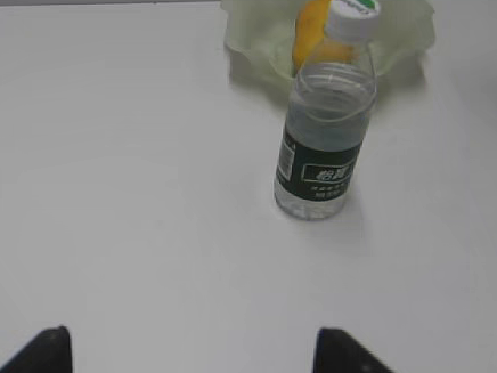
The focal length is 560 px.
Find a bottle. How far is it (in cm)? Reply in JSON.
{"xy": [333, 89], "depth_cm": 36.3}
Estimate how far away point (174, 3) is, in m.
0.685
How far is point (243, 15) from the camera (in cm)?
58.5
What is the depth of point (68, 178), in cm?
48.7
